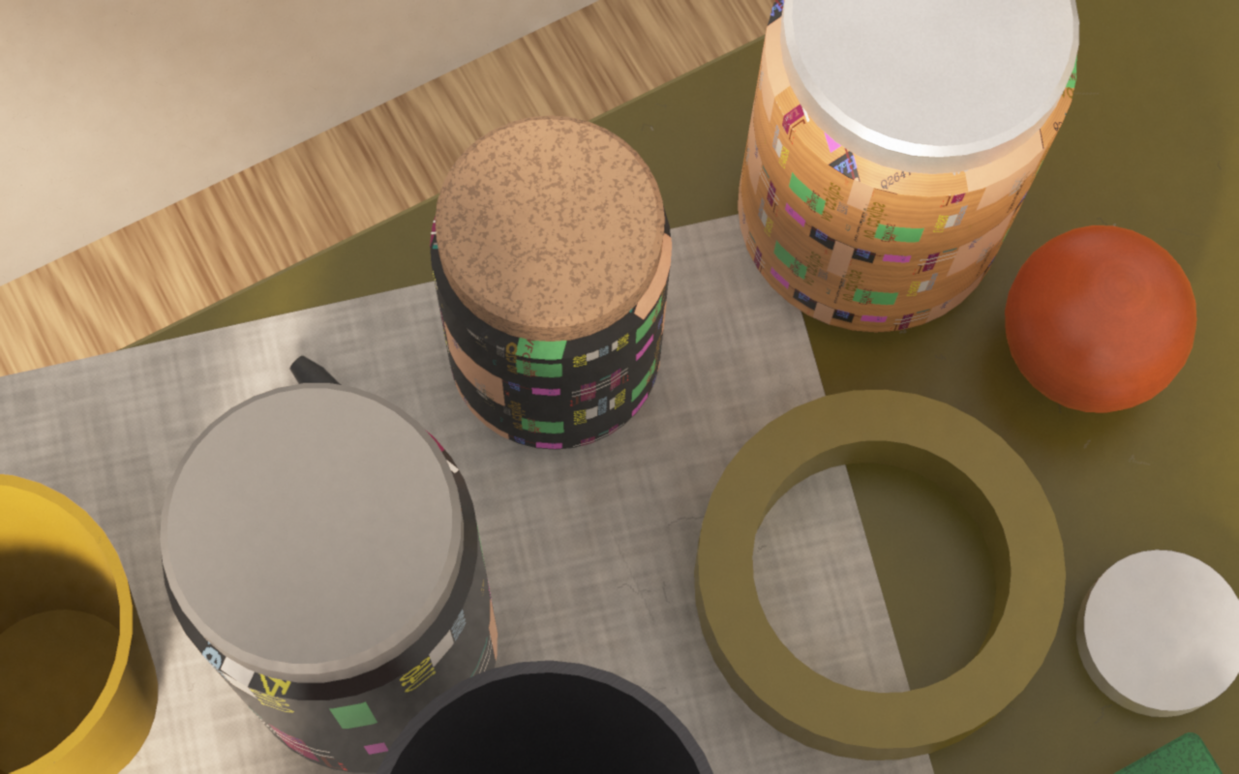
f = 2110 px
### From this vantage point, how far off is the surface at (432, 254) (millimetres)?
575 mm

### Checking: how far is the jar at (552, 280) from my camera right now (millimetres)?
552 mm

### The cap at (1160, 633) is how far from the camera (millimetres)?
627 mm

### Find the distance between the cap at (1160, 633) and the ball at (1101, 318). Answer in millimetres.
97 mm

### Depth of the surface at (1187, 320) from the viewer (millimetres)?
622 mm

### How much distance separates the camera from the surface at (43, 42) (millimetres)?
1150 mm

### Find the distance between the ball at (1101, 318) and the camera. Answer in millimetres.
612 mm

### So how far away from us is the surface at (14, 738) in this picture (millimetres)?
619 mm

